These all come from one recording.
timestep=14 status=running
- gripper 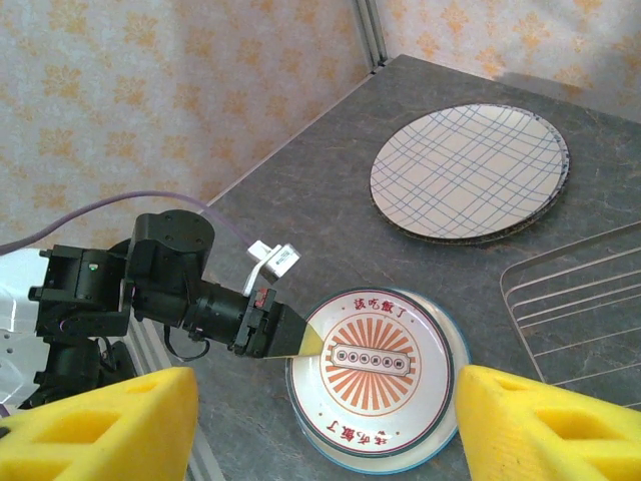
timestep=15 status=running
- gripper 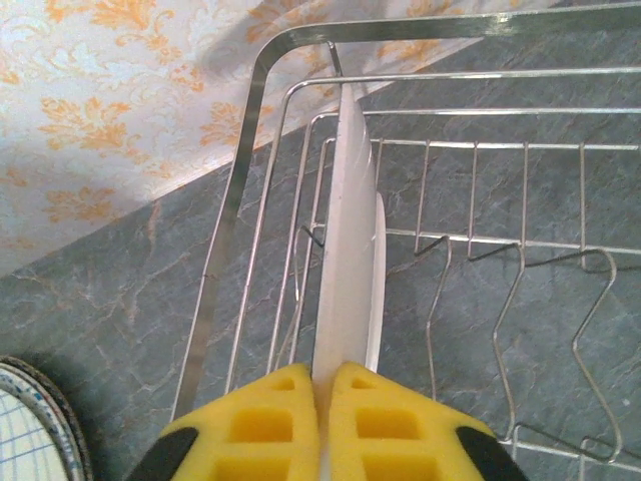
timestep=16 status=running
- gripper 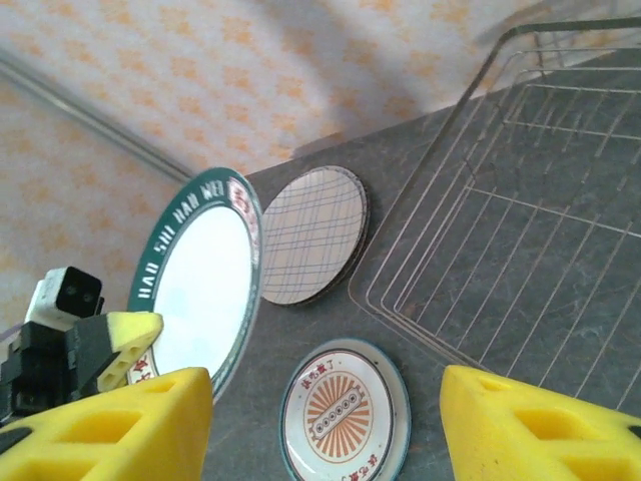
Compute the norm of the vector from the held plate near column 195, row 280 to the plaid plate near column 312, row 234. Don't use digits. Fifteen inches
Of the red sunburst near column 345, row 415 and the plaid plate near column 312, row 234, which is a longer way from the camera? The plaid plate
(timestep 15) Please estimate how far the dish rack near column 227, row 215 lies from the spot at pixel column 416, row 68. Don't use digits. Eight inches
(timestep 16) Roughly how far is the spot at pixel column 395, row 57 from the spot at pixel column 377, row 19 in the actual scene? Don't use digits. Three inches
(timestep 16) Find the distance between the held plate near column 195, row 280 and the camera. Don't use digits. Twelve inches
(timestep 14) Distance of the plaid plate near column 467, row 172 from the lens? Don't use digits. Twenty-one inches
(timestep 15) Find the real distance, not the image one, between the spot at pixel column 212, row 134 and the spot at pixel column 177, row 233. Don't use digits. Three inches
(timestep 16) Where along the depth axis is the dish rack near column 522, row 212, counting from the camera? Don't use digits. Nineteen inches
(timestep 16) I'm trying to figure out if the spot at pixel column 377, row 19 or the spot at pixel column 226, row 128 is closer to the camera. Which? The spot at pixel column 377, row 19
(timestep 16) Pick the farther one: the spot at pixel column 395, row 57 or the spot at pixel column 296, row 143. The spot at pixel column 296, row 143
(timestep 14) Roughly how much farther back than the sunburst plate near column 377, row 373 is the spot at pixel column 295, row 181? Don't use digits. Ten inches
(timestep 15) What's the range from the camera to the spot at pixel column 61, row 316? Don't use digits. Thirteen inches
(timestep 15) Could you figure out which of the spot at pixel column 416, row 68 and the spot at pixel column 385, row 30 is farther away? The spot at pixel column 416, row 68
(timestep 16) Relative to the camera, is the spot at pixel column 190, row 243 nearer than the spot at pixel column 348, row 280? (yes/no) Yes
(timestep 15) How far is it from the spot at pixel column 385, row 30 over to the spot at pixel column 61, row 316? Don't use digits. Thirteen inches
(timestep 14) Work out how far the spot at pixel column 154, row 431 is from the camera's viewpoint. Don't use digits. Three inches
